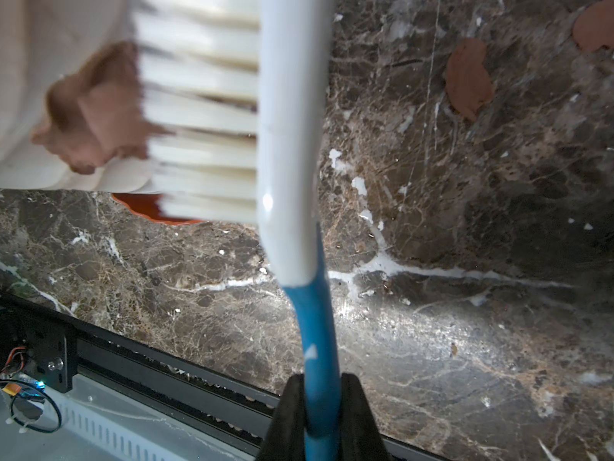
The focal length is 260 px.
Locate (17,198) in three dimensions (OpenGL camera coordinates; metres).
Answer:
(-0.319, 0.033, -0.302)

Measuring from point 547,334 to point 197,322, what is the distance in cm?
24.6

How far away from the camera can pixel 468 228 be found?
14.7cm

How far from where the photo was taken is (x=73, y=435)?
29.7cm

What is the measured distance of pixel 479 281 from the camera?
0.15 meters

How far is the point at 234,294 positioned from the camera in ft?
0.69

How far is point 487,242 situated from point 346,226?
0.08 meters

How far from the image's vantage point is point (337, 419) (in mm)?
72

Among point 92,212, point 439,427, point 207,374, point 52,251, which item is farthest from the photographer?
point 52,251

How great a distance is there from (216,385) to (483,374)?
207mm

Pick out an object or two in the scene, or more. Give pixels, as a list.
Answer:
- brush (293,139)

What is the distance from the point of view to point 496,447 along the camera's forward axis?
0.15 metres

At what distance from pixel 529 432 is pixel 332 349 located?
6.41 inches

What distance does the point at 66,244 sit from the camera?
11.00 inches

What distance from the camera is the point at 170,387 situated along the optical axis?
242 mm

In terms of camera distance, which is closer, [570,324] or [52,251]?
[570,324]

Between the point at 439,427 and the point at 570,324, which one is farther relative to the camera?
the point at 439,427

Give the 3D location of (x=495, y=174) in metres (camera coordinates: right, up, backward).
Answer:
(0.107, 0.029, -0.141)
